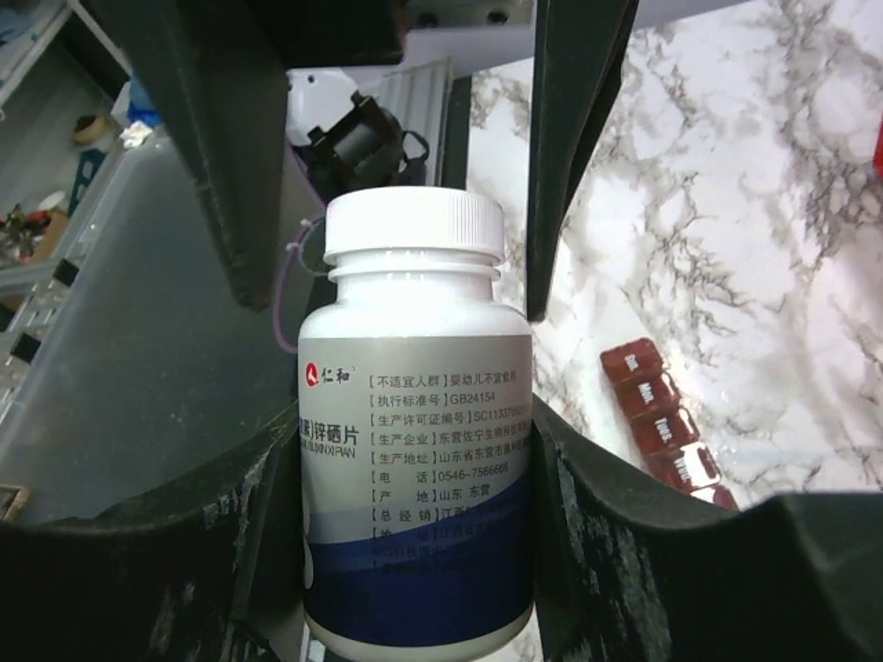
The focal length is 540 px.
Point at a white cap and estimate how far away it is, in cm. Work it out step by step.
Location: (391, 217)
Edges: (325, 226), (502, 223)
Span in pixels = sqrt((502 - 325)^2 + (226 - 223)^2) = 177 px
True span ≈ 3.6 cm
Depth = focal length * true span / span in pixels = 540 * 3.6 / 177 = 11.0 cm
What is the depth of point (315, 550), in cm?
10.5
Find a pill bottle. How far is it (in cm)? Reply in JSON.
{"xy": [415, 364], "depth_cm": 9.5}
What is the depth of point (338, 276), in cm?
10.8
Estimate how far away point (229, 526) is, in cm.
7.8
